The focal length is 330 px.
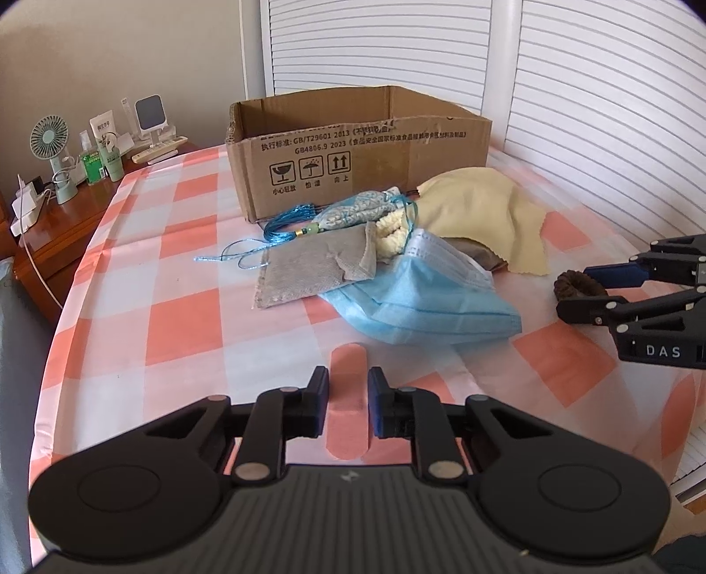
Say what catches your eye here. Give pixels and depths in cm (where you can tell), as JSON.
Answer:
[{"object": "blue cord", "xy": [276, 232]}, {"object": "pink adhesive bandage", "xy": [347, 389], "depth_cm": 15.3}, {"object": "open cardboard box", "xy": [353, 150], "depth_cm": 25.8}, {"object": "blue face mask", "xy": [424, 296], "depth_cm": 15.2}, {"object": "wooden nightstand", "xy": [49, 225]}, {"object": "yellow cloth", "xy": [486, 217], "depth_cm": 23.3}]

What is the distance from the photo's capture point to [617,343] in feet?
0.406

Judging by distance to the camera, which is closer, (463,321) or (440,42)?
(463,321)

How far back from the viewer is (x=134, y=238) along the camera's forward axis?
0.271 meters

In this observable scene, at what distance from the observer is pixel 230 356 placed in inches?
7.14

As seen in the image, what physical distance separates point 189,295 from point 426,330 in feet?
0.547

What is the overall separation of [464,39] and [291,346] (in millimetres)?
581

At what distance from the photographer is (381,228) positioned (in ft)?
0.795

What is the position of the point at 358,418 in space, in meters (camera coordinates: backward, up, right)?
(-0.144, -0.056, 0.005)

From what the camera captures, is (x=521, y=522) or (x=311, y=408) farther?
(x=311, y=408)

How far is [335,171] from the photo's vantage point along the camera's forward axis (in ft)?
0.875

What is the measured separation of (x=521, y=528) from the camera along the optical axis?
39 mm

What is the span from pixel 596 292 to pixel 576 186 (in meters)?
0.324

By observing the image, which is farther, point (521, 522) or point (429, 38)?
point (429, 38)

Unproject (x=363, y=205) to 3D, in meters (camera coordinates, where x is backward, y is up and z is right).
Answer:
(-0.238, 0.067, 0.011)

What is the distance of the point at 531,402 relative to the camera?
152 millimetres

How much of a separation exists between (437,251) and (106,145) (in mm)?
695

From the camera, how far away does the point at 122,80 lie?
0.589 meters
